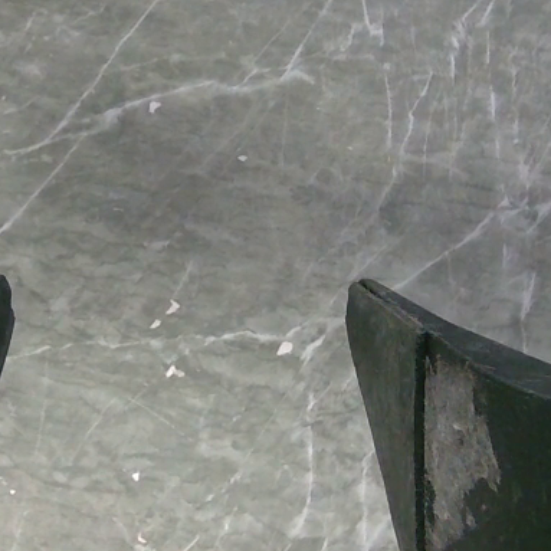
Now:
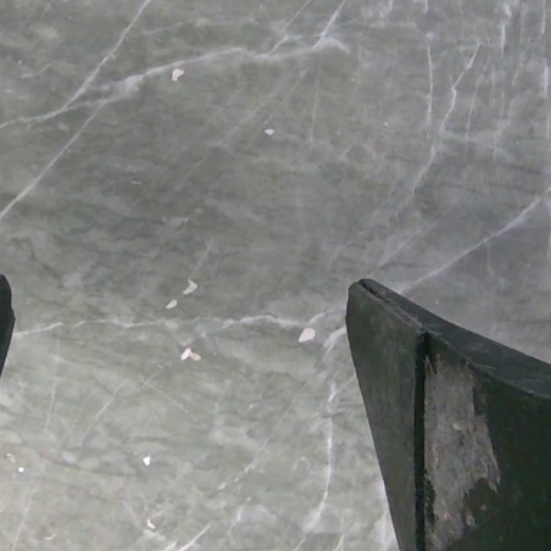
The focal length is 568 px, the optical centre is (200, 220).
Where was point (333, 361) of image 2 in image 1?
[310, 372]
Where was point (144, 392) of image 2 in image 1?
[132, 409]
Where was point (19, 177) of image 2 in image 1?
[5, 207]
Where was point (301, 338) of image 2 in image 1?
[279, 352]
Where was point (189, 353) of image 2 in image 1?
[173, 370]
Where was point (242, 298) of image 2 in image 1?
[222, 316]
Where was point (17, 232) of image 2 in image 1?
[4, 260]
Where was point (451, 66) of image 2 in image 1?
[407, 94]
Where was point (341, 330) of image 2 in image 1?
[317, 342]
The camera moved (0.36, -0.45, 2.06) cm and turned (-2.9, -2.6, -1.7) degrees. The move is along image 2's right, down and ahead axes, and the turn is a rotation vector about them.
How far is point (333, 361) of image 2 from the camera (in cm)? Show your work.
Same point in image 1: (310, 372)
Lens distortion: small
Corrected for the turn = (310, 372) rotated by (2.9, 2.6, 1.7) degrees = (331, 346)
Disparity in y = 346 - 361 = -15 px
Pixels from centre = 346 - 220 = 126 px
Depth = (focal length × move down - pixels from centre × move ahead) / disparity = (568 × (-0.45) - 126 × 2.06) / (-15) = (-255.6 - 259.56) / (-15) = -515.16 / (-15) = 34.3 cm
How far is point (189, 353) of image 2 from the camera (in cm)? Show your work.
Same point in image 1: (173, 370)
Lens distortion: small
Corrected for the turn = (173, 370) rotated by (2.9, 2.6, 1.7) degrees = (195, 339)
Disparity in y = 339 - 353 = -14 px
Pixels from centre = 339 - 220 = 119 px
Depth = (focal length × move down - pixels from centre × move ahead) / disparity = (568 × (-0.45) - 119 × 2.06) / (-14) = (-255.6 - 245.14) / (-14) = -500.74 / (-14) = 35.8 cm
